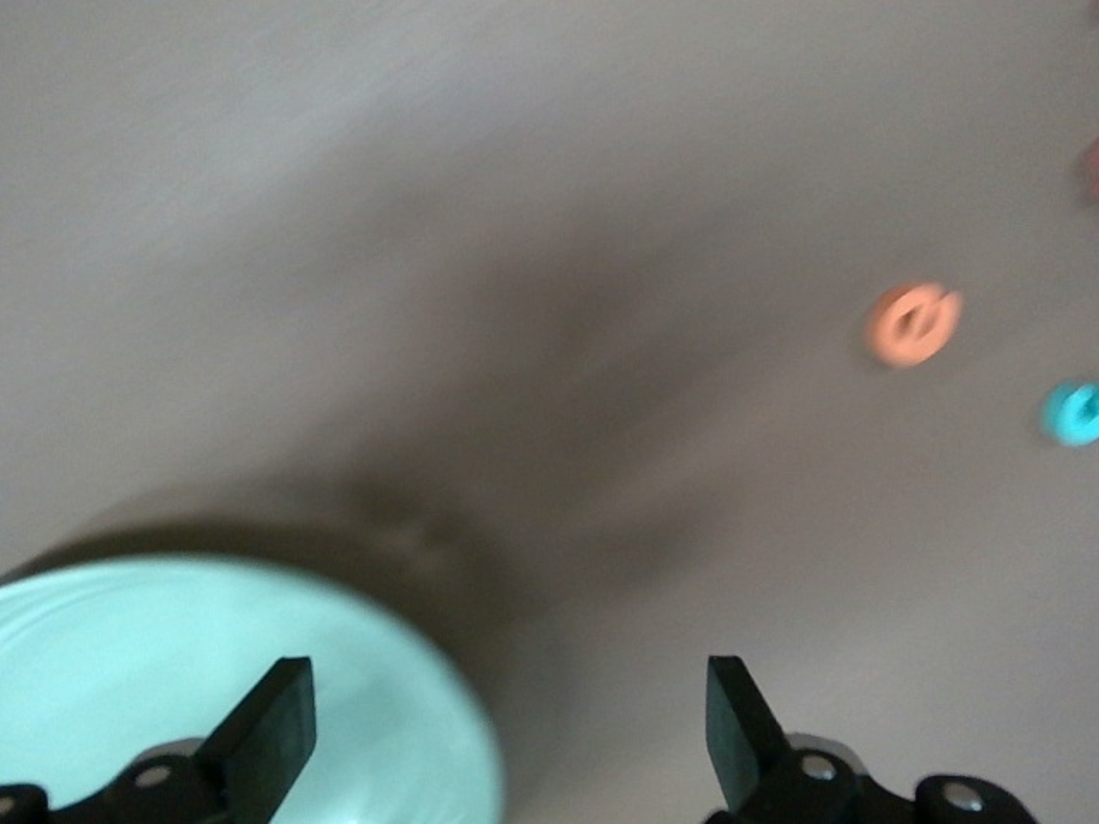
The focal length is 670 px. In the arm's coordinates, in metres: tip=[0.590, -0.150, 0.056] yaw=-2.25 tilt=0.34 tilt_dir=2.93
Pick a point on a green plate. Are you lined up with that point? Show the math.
Green plate: pixel (105, 672)
Going straight down, the gripper lands at: (493, 537)
Gap right in the image ~ -0.123 m
Gap up in the image ~ -0.029 m
Image right, in the arm's axes = (cos(yaw), sin(yaw)) = (cos(-2.25), sin(-2.25)) = (-0.628, -0.778)
Image up, in the arm's axes = (-sin(yaw), cos(yaw)) = (0.778, -0.628)
Move = gap right * image right + gap up * image up = -0.123 * (-0.628, -0.778) + (-0.029) * (0.778, -0.628) = (0.055, 0.114) m
Target = tip + move = (0.590, -0.150) + (0.055, 0.114) = (0.645, -0.036) m
Length of the move = sqrt(0.055**2 + 0.114**2) = 0.127 m
Lined up (within 0.02 m)? 0.127 >= 0.02, so no
